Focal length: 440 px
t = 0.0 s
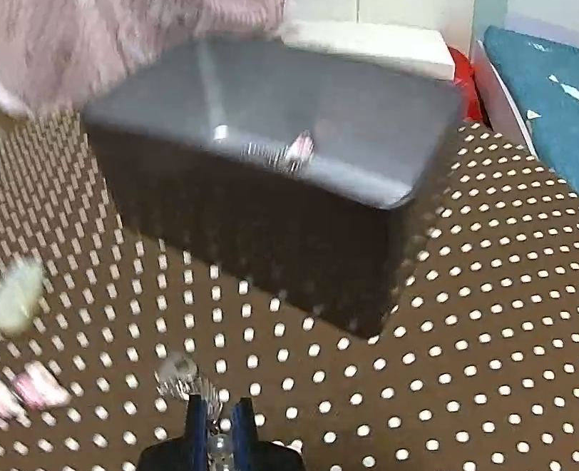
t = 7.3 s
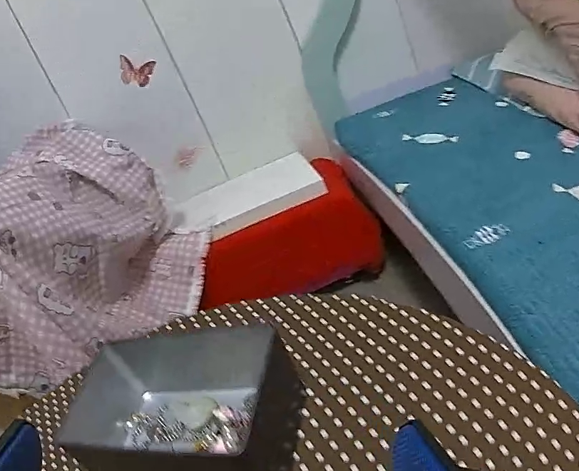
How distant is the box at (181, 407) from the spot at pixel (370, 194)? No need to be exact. 106 cm.
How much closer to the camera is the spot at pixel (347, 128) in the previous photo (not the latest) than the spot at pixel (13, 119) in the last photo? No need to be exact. 104 cm.
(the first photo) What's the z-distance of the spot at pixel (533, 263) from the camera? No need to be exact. 19 cm.
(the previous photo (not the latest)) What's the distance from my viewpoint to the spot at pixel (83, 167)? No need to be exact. 26 cm.
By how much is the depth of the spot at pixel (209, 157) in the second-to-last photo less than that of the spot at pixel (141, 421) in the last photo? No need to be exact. 16 cm.
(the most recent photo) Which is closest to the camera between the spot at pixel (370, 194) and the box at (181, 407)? The box at (181, 407).
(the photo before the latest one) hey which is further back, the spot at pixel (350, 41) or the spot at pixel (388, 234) The spot at pixel (350, 41).
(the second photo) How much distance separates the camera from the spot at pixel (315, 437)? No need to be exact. 26 cm.
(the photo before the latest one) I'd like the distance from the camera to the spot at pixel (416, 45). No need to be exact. 117 cm.
